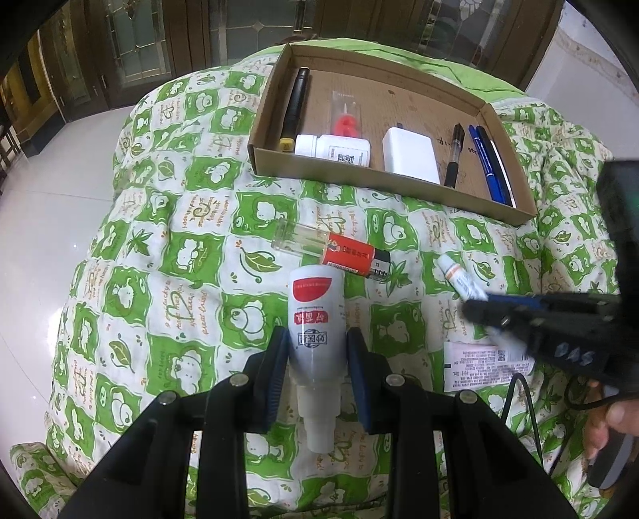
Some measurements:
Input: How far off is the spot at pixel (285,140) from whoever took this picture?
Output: Maybe 7.3 inches.
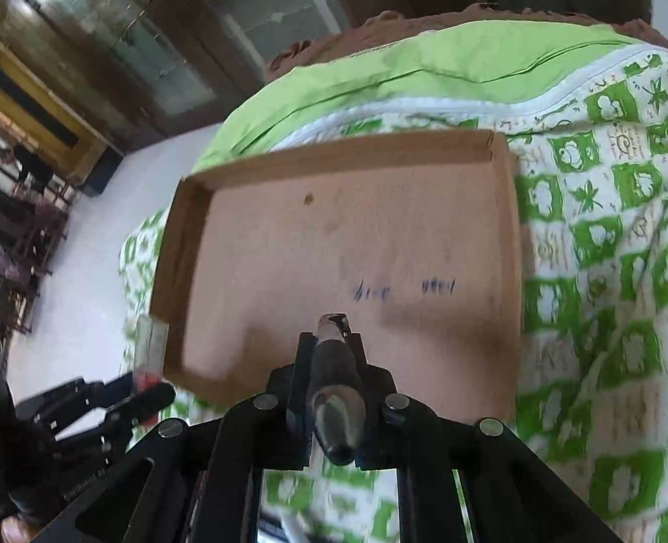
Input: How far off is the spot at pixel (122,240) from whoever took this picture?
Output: Maybe 58.4 inches.
